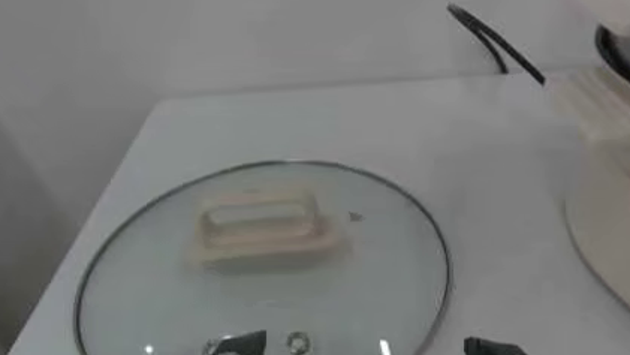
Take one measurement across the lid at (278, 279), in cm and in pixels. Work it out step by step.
Actual size ≈ 28.3 cm
Edges: (75, 311), (447, 254)
Size in the image = sqrt((447 - 75)^2 + (311 - 254)^2) = 376 px
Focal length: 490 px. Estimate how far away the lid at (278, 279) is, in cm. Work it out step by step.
Distance = focal length * actual size / size in the image = 490 * 28.3 / 376 = 36.9 cm
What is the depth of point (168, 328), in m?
0.342
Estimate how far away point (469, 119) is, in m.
0.550
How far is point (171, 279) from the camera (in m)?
0.377
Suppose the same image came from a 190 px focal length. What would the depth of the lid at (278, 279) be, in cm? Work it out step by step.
Distance = focal length * actual size / size in the image = 190 * 28.3 / 376 = 14.3 cm
